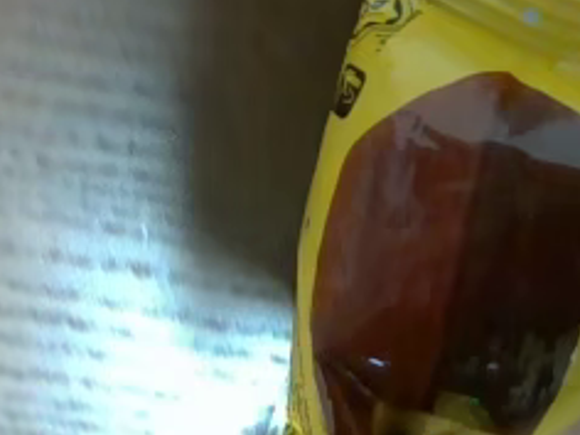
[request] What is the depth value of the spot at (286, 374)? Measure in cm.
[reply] 11 cm
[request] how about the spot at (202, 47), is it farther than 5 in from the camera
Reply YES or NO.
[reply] NO
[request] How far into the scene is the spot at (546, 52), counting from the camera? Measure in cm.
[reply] 9 cm
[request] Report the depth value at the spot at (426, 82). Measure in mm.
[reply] 91 mm
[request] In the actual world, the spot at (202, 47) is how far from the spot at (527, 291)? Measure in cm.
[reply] 5 cm
